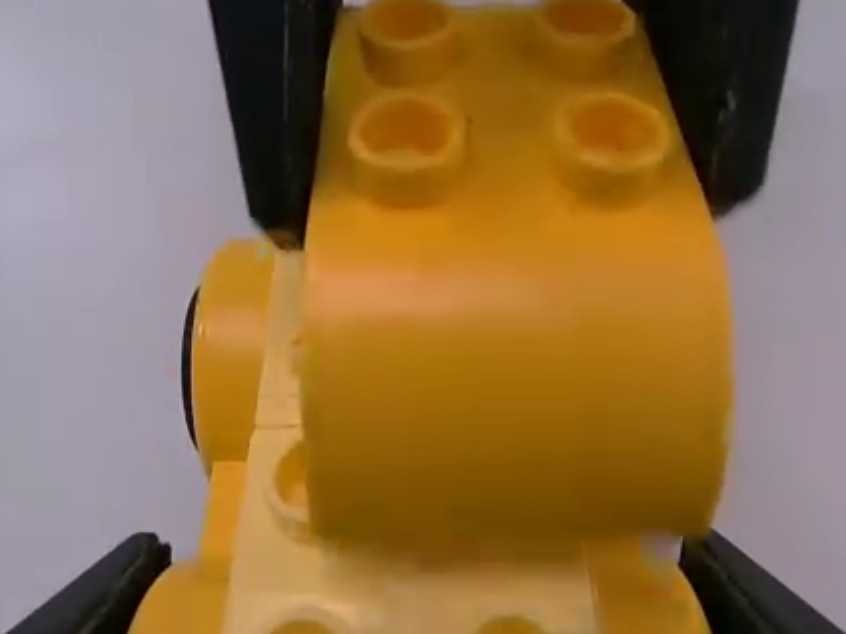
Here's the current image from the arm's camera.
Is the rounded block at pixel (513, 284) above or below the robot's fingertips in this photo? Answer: above
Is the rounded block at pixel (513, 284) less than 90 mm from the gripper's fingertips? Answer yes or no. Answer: yes
